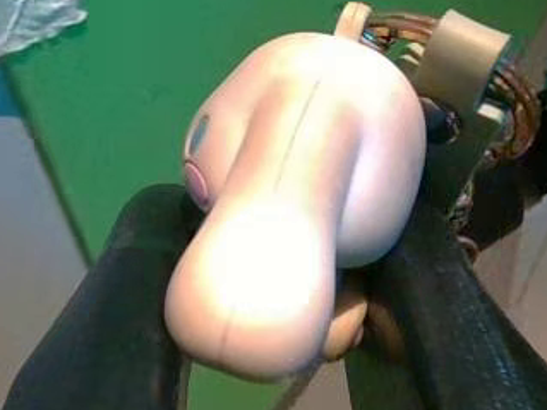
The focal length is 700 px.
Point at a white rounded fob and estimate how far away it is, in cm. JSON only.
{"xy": [294, 196], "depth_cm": 6.8}
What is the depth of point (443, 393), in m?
0.062
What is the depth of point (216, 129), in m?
0.079
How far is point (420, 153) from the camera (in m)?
0.079
